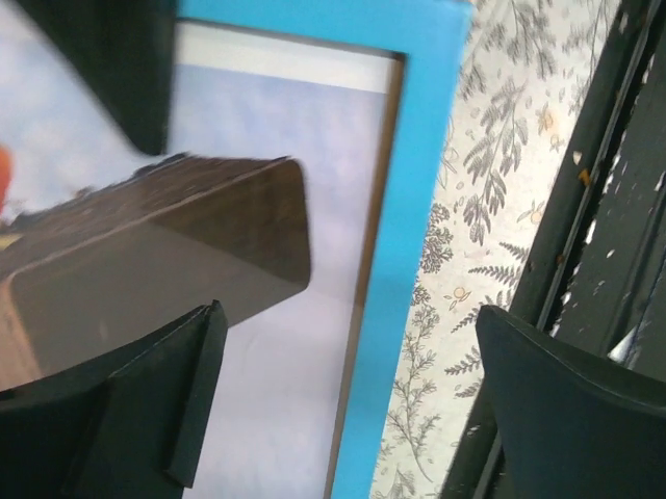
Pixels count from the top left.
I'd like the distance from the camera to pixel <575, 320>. Estimated at 306 mm.
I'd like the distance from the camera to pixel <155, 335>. Estimated at 112 mm.
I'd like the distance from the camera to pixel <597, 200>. Estimated at 298 mm.
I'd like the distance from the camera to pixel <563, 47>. Estimated at 285 mm.
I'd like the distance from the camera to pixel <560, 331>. Estimated at 307 mm.
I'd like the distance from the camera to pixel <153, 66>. Estimated at 161 mm.
